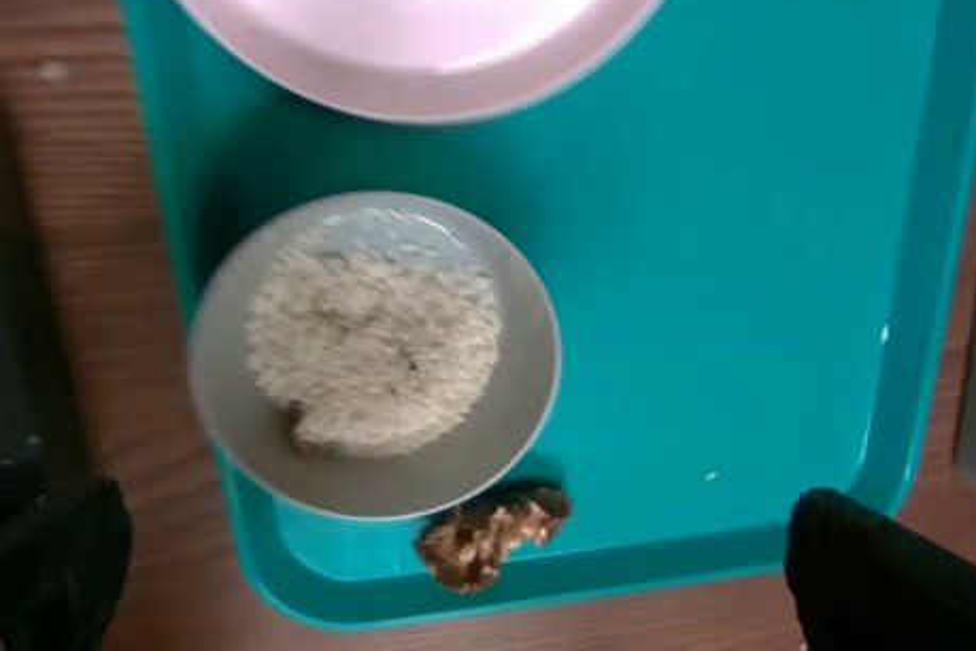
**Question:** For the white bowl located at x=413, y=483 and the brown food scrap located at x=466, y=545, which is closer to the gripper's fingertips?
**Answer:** white bowl

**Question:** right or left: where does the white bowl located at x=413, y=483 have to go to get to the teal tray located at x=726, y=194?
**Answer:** right

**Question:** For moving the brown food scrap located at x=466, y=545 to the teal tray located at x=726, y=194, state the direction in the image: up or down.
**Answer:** up

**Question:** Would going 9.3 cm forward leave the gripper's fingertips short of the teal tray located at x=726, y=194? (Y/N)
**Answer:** Y.

